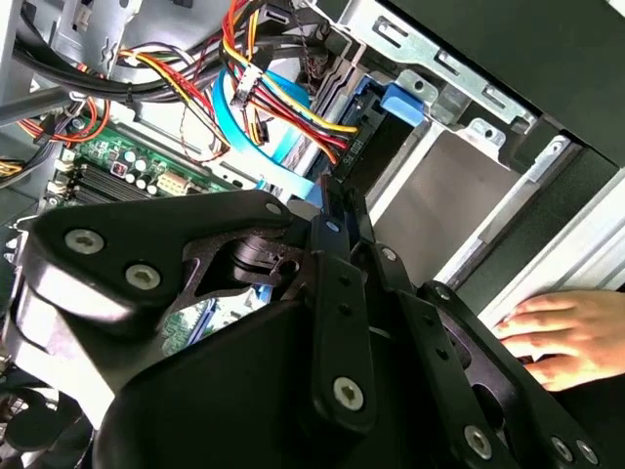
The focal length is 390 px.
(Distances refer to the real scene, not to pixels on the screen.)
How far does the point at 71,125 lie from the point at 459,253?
0.939ft

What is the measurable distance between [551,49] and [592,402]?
54.8 cm

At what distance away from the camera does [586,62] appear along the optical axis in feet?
0.431

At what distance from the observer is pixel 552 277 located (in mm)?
386

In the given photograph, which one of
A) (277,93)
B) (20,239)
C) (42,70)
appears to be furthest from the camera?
(20,239)

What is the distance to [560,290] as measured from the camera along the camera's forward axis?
39.4 centimetres

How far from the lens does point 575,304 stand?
37.6 cm

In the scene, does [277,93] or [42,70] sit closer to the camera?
[277,93]

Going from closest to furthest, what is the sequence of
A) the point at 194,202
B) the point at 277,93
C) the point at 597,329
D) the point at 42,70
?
the point at 194,202 < the point at 277,93 < the point at 42,70 < the point at 597,329

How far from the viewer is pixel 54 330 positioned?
0.222ft

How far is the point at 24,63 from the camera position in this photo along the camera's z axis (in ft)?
0.614

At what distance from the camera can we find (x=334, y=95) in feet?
0.648

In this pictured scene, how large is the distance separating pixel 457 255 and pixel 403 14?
0.101m

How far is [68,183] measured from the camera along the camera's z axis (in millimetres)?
294

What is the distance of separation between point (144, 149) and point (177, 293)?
265 millimetres

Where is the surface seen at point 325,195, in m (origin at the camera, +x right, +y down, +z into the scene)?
(0.005, -0.014, 0.145)

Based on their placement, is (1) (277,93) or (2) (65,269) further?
(1) (277,93)

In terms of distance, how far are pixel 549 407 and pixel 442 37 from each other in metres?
0.113

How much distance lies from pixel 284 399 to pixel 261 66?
11.5cm

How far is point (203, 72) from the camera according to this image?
233 millimetres

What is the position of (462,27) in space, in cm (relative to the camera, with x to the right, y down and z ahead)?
(5.0, -6.7, 12.6)

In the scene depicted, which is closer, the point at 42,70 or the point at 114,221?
the point at 114,221

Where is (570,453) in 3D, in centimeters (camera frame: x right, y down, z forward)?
(5.4, 4.6, 7.9)
